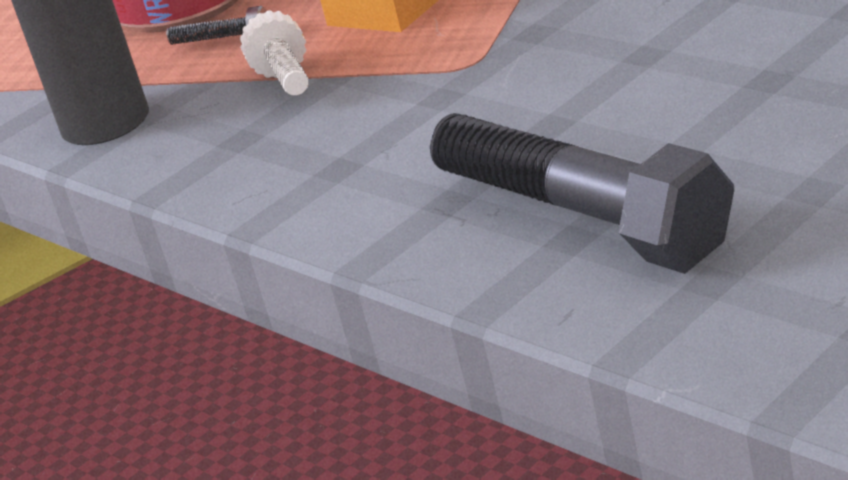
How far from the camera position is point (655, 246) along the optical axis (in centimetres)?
41.6

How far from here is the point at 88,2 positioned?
531 millimetres

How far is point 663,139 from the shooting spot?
479 mm

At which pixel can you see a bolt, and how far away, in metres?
[643,198], 0.416 metres

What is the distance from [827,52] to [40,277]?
6.177 ft

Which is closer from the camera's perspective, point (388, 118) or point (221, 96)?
point (388, 118)

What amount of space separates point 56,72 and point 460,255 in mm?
156

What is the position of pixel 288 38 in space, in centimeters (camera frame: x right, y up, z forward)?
(-4.2, 6.2, 55.7)

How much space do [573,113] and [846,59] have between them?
0.075 meters

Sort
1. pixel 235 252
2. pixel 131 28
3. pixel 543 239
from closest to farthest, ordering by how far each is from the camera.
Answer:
1. pixel 543 239
2. pixel 235 252
3. pixel 131 28

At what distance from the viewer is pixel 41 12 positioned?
528 mm

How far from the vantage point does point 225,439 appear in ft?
6.284

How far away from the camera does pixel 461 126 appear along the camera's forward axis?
0.467 metres

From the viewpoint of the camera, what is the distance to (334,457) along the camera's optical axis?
72.74 inches

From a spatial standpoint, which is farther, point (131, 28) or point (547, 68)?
point (131, 28)

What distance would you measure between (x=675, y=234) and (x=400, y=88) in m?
0.146

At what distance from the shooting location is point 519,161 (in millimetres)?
450

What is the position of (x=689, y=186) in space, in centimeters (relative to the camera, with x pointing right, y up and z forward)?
(6.1, 1.2, 41.4)
